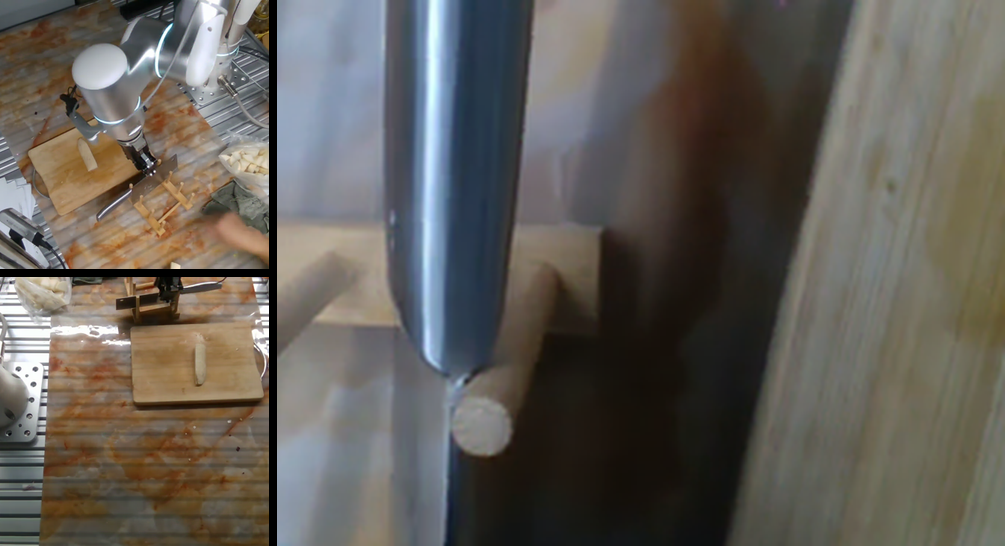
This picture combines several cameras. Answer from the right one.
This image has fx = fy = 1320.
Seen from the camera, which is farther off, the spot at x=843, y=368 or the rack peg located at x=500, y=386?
spot at x=843, y=368

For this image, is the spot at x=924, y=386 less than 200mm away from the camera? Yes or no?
No

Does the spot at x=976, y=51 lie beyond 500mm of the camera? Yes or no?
No

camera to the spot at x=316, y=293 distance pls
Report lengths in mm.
250

